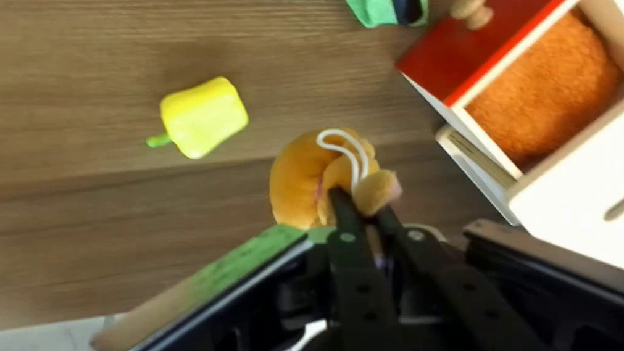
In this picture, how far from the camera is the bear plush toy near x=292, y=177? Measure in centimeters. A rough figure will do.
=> 19 cm
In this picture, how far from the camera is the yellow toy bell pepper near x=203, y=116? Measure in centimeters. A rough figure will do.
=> 32 cm
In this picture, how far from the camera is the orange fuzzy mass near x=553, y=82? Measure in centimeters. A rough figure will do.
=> 32 cm
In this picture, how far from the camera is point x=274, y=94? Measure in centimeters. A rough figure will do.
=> 36 cm
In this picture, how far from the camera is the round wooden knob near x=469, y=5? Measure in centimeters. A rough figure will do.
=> 31 cm
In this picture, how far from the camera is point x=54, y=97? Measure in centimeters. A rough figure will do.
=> 33 cm
